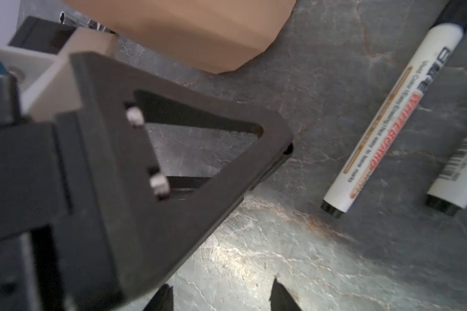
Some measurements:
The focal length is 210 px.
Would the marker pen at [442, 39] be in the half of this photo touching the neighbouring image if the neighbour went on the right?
Yes
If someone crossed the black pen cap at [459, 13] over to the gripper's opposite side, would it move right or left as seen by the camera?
Left
